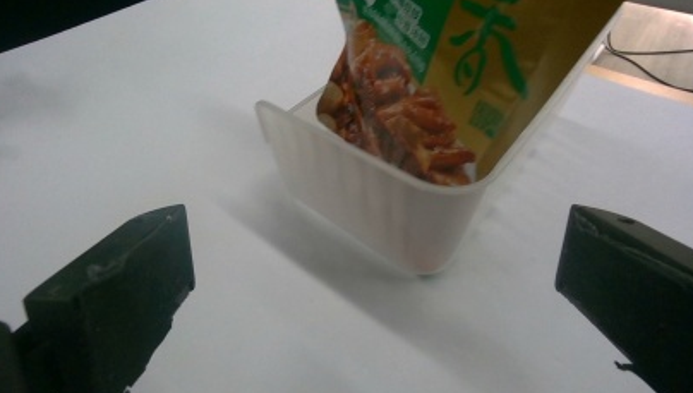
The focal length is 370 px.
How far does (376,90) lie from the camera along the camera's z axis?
0.726ft

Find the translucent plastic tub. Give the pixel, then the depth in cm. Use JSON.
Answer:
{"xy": [381, 191], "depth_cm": 17.6}

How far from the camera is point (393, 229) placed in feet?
0.641

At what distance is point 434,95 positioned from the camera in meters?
0.176

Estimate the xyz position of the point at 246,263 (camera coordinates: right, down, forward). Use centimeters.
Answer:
(-6.4, 4.3, 23.7)

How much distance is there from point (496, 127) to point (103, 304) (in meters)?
0.150

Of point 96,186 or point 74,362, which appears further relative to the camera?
point 96,186

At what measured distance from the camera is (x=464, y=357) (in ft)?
0.644

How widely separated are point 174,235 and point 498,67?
0.431 ft

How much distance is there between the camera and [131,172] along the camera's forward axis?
0.966 ft

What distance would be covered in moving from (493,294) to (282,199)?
0.152 metres

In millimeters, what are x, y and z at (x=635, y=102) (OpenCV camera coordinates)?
(257, -84, 333)

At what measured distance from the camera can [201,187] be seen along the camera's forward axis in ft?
0.920

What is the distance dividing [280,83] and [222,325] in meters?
0.247

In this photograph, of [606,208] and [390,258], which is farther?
[606,208]

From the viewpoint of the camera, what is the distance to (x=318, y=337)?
0.675 feet

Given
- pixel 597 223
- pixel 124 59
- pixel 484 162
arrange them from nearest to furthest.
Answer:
1. pixel 597 223
2. pixel 484 162
3. pixel 124 59

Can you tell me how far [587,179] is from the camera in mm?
273
